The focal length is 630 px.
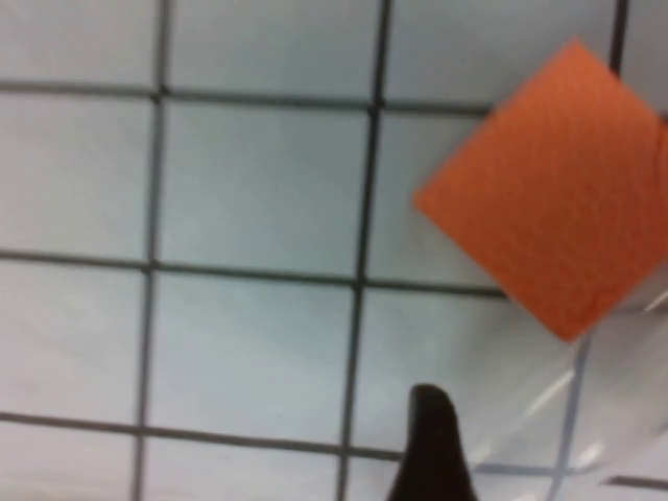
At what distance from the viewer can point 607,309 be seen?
0.13m

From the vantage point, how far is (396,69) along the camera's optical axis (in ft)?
0.44

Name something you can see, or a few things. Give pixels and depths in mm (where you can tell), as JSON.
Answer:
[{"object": "orange block", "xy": [553, 177], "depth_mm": 128}, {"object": "clear tube", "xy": [585, 408]}]

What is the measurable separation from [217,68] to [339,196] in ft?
0.13

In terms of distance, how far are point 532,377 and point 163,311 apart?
8.5cm

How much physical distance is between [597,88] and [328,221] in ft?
0.20

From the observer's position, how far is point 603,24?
0.13m

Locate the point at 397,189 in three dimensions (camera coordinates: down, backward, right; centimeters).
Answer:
(-1.5, -13.8, 1.6)

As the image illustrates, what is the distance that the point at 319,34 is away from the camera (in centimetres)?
13.7

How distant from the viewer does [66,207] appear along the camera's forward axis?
149 millimetres

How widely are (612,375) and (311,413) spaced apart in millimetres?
66

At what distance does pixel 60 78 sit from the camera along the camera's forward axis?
0.14 m

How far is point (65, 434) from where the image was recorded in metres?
0.16

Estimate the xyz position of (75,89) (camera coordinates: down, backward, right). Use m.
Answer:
(-0.038, -0.145, -0.057)

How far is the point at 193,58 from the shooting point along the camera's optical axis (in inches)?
5.58
